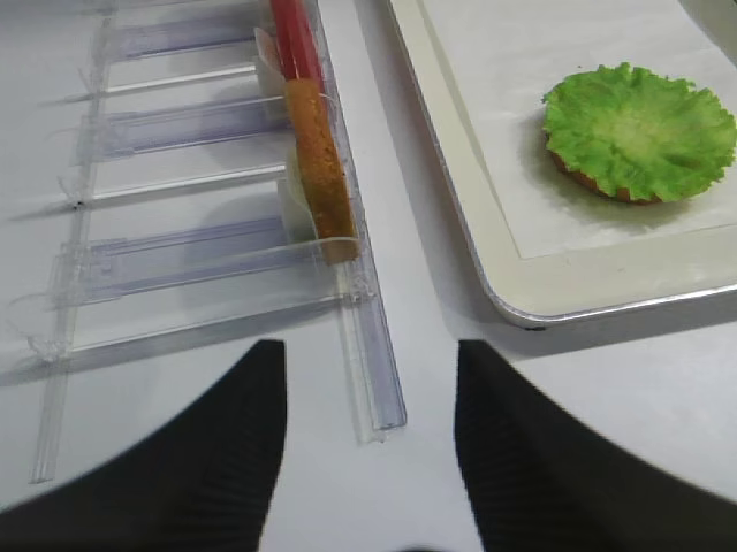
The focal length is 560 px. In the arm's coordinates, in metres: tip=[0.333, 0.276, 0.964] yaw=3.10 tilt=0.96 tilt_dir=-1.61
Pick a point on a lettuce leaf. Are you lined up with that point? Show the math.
Lettuce leaf: at (648, 135)
Spot straight below the gripper: (374, 509)
Error right in the image ≈ 0.173 m
Error up in the image ≈ 0.207 m
Image right, in the arm's axes = (cos(yaw), sin(yaw)) = (cos(3.10), sin(3.10)) = (-0.999, 0.042)
Image up, in the arm's axes = (-sin(yaw), cos(yaw)) = (-0.042, -0.999)
Move = error right · image right + error up · image up = 0.173 · (-0.999, 0.042) + 0.207 · (-0.042, -0.999) = (-0.182, -0.200) m
Goal = tip + move = (0.333, 0.276) + (-0.182, -0.200) = (0.151, 0.076) m
Length of the move = √((-0.182)² + (-0.200)²) = 0.270 m
Lined up (within 0.02 m)? 0.270 ≥ 0.02, so no
